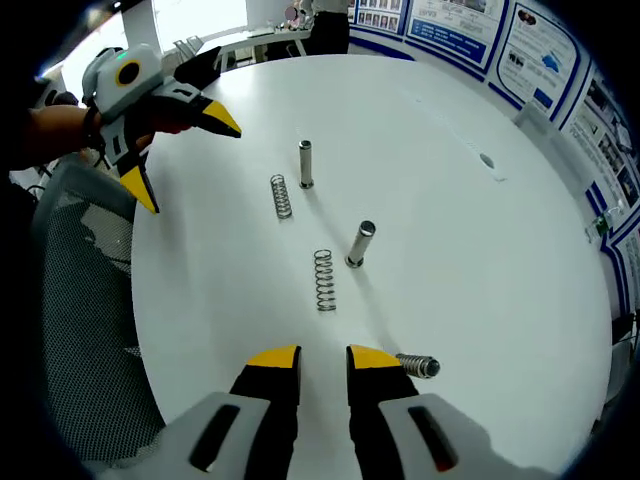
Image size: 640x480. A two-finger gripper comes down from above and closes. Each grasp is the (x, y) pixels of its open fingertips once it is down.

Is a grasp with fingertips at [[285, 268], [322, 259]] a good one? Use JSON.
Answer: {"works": false, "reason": "misses"}

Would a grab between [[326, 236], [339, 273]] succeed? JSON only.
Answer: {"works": false, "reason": "slips"}

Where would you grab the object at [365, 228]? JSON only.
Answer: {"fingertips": [[356, 230], [364, 266]]}

